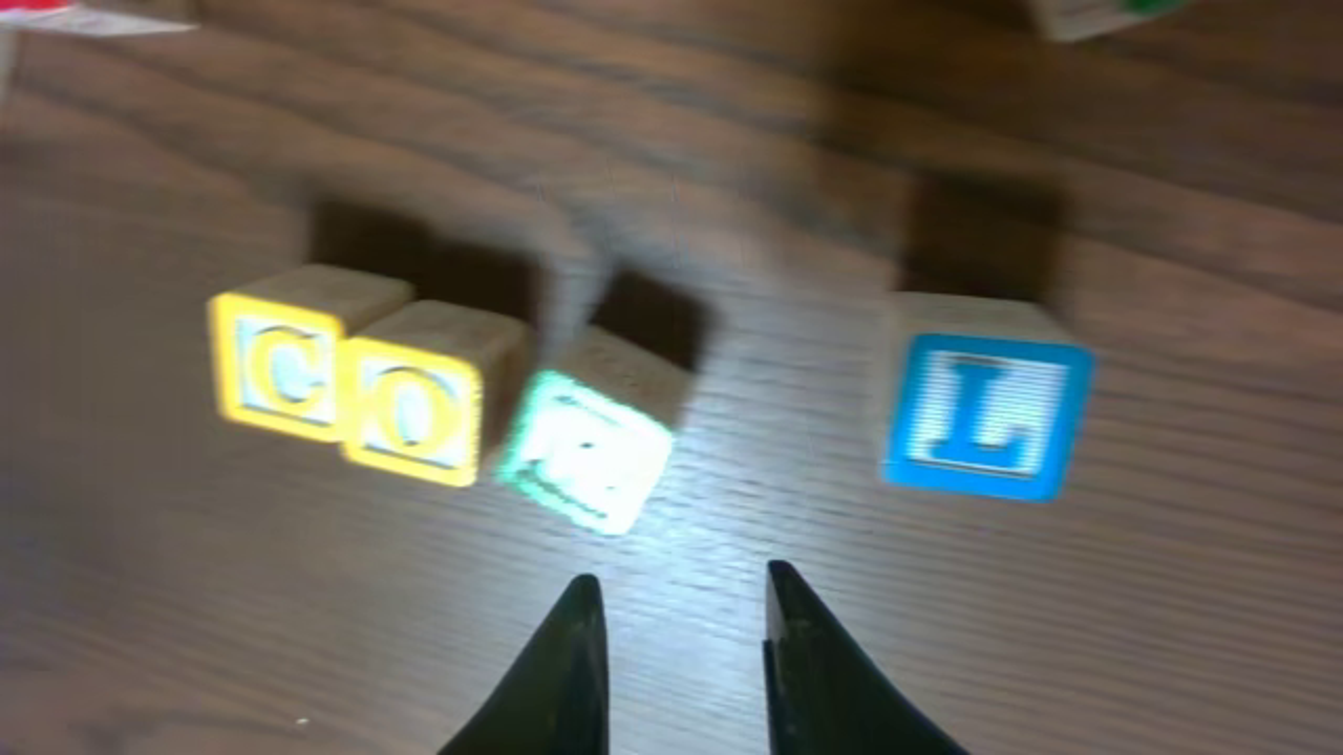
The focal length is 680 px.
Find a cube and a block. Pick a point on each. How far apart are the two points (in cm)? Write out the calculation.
Cube: at (435, 365), depth ≈ 13.8 cm
Block: at (987, 370), depth ≈ 11.8 cm
Offset in the image plane ≈ 10.2 cm
Depth offset = 13.8 - 11.8 = 2.0 cm
Total distance = sqrt(offset in the image plane^2 + depth offset^2) = sqrt(10.2^2 + 2.0^2) = 10.4 cm
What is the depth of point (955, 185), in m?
0.136
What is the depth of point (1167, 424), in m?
0.144
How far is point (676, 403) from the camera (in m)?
0.144
